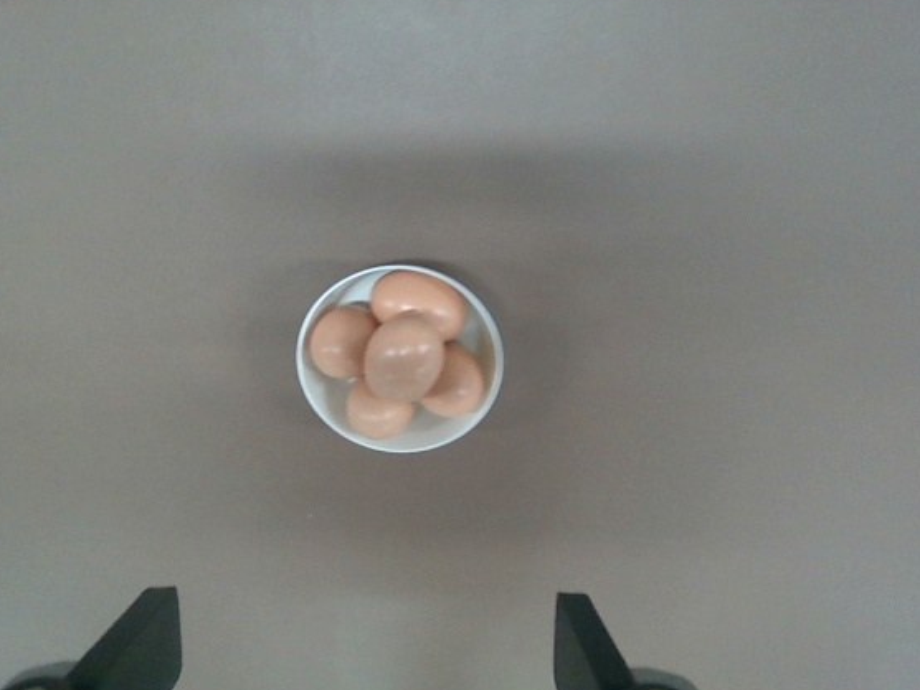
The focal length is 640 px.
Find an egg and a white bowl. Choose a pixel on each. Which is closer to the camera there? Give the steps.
Egg: at (405, 289), depth ≈ 36.6 cm
White bowl: at (428, 433), depth ≈ 40.7 cm
Compare the depths: 36.6 < 40.7
Closer to the camera: egg
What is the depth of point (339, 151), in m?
0.374
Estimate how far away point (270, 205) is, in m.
0.389
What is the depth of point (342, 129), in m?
0.369
